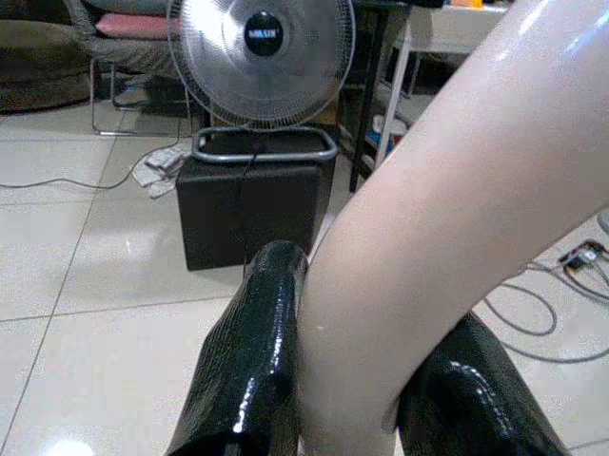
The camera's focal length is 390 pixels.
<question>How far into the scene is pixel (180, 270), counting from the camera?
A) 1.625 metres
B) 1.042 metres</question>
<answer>B</answer>
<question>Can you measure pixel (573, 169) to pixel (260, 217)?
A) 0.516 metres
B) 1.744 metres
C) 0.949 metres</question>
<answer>C</answer>
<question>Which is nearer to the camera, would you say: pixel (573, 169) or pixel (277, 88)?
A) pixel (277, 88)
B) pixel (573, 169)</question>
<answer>B</answer>
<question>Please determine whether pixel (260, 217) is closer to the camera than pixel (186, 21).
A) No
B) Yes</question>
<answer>A</answer>
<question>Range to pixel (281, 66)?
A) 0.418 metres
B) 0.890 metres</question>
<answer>B</answer>
